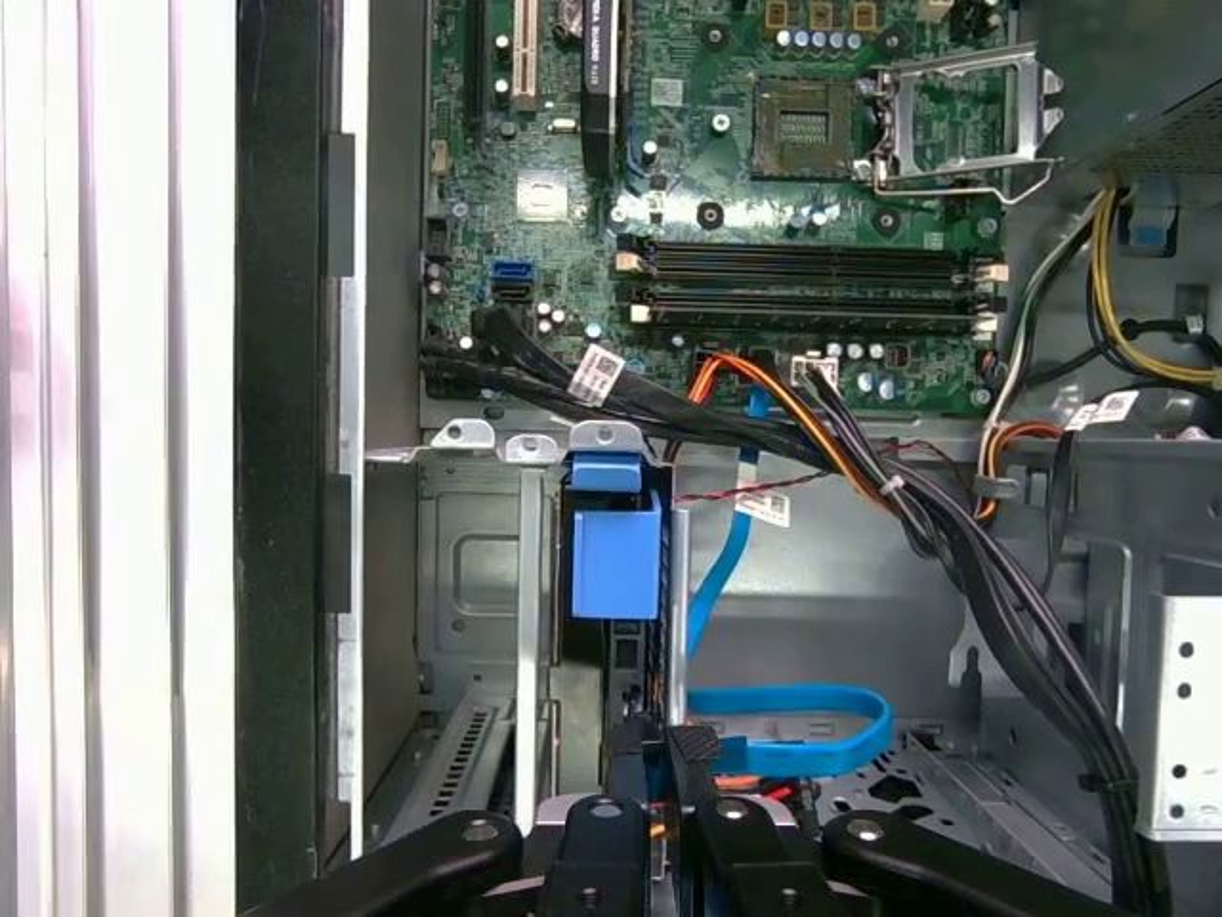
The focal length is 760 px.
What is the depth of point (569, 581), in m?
0.186
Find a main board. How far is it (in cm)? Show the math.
Location: (652, 186)
Opposite edges: (427, 204), (999, 208)
Size in the image = sqrt((999 - 427)^2 + (208 - 204)^2) = 572 px
True size ≈ 24.4 cm
Depth = focal length * true size / size in the image = 760 * 24.4 / 572 = 32.4 cm
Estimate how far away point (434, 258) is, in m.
0.313
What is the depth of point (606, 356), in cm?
24.7
